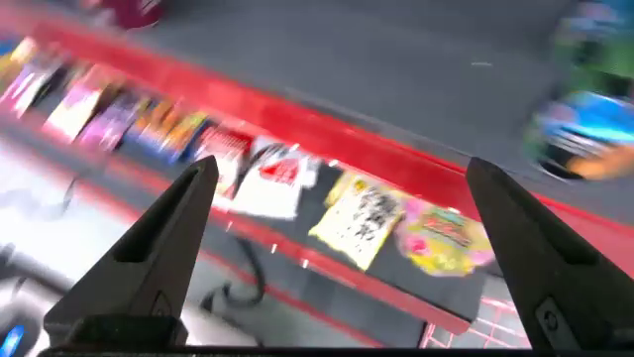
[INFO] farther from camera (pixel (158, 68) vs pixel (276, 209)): pixel (276, 209)
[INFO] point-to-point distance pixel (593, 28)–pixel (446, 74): 11.6 cm
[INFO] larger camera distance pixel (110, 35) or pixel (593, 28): pixel (110, 35)
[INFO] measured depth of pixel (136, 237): 8.3 cm
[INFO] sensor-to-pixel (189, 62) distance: 30.2 cm
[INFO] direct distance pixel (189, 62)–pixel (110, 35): 10.5 cm
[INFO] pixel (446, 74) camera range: 28.5 cm
